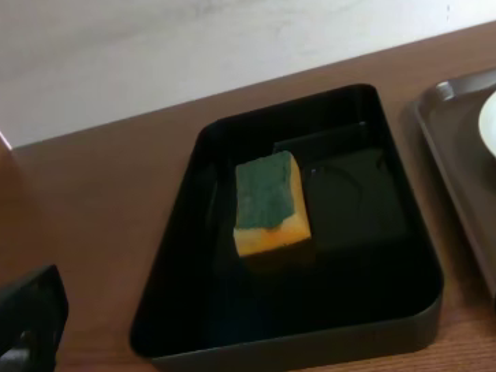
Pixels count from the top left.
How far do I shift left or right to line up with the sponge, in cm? 0.8 to the left
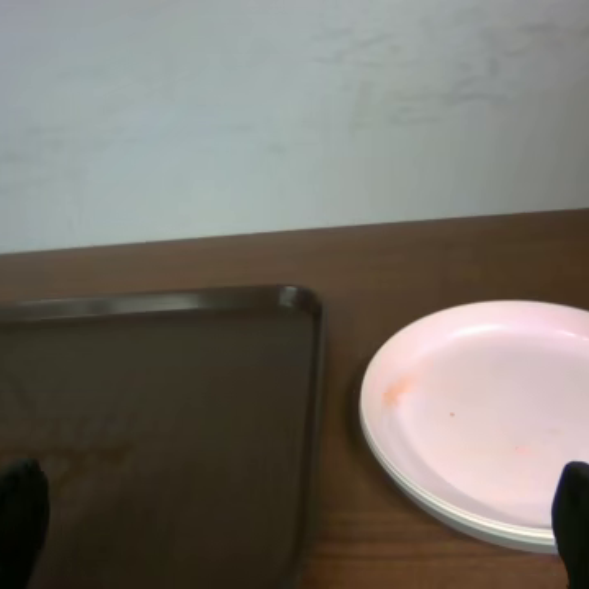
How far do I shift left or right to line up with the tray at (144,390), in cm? 11.6 to the left
